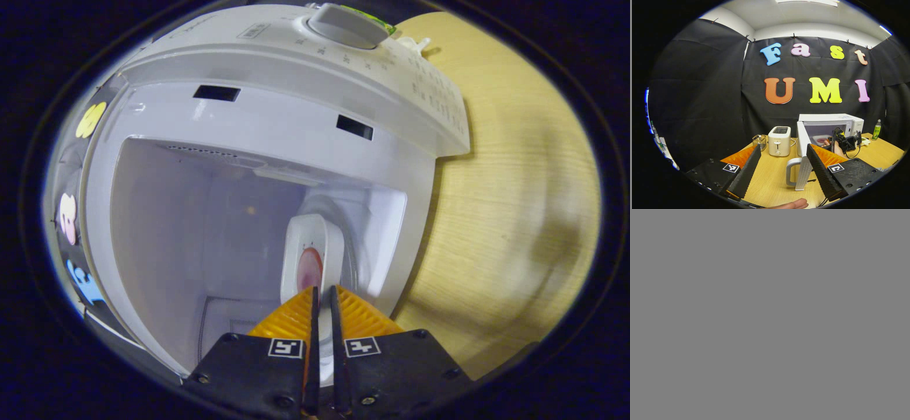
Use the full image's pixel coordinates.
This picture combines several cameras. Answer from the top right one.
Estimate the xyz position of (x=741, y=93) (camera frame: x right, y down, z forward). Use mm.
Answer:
(-340, -146, 1010)

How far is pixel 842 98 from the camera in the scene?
720mm

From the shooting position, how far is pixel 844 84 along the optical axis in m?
0.718

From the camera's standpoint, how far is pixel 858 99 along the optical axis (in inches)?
25.36

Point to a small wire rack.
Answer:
(759, 141)

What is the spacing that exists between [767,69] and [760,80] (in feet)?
0.548

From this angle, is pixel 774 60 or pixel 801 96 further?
pixel 774 60

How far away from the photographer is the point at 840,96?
0.733 meters

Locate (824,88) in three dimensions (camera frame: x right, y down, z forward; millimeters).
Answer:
(529, -187, 794)

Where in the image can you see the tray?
[820,139]

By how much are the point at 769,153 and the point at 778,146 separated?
0.298 ft

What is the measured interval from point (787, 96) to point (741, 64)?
0.674 metres

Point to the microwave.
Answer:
[831, 127]

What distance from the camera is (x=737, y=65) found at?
904 millimetres

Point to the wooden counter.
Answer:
(773,180)

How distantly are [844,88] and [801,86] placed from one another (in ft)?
1.545

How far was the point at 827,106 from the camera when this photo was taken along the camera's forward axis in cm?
77.3

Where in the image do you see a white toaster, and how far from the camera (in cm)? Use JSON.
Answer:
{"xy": [779, 140], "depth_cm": 44.5}

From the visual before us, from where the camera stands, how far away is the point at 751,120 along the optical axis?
38.66 inches

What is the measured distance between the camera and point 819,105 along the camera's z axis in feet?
2.630

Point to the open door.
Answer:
[802, 156]
